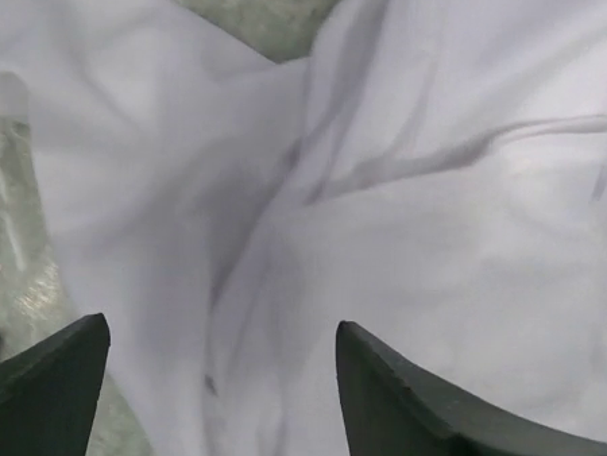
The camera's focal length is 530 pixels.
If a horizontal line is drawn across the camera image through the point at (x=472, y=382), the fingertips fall above it.
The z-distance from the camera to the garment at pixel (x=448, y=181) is 23.0 centimeters.
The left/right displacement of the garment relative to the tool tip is 9.5 centimeters right.
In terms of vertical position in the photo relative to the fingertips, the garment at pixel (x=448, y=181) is further up.
